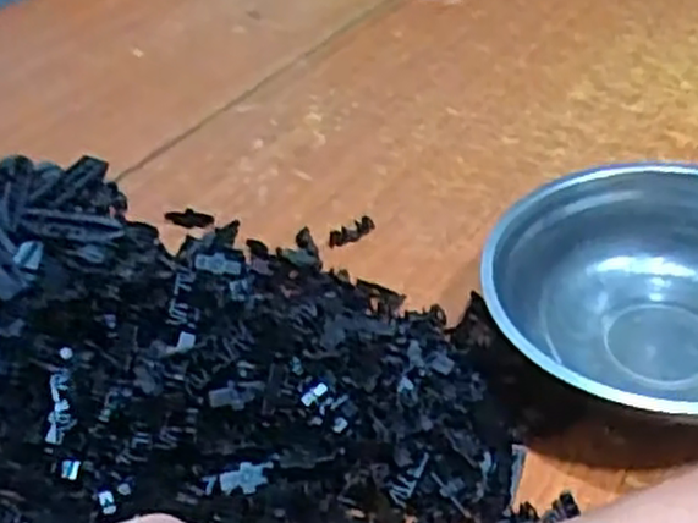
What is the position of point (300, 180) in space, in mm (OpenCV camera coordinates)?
(-36, -63, 710)

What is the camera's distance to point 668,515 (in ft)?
1.008

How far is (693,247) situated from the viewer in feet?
1.833

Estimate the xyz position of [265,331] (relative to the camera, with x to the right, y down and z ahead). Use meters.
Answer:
(-0.042, 0.036, 0.485)

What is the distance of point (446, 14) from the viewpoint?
938 mm

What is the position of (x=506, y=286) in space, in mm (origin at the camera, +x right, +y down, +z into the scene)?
(97, 15, 556)

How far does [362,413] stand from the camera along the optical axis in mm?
472

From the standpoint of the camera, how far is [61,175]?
27.76 inches

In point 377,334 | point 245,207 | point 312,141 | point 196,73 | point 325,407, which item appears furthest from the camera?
point 196,73

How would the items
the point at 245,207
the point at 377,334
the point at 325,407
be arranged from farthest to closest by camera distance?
the point at 245,207
the point at 377,334
the point at 325,407

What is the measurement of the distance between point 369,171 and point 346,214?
63 millimetres

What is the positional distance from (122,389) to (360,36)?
530 millimetres

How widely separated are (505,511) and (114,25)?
27.50 inches

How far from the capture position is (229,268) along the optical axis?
21.47 inches

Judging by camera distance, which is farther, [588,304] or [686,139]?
[686,139]

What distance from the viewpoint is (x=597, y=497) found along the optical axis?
0.461 m

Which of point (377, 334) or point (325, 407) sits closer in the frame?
point (325, 407)

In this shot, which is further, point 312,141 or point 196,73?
point 196,73

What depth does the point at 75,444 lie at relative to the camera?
487 mm

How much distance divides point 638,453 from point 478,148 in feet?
1.025

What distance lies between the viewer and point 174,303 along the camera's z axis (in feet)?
1.637

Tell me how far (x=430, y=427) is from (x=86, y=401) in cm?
17.7

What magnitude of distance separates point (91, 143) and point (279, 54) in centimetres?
19.9
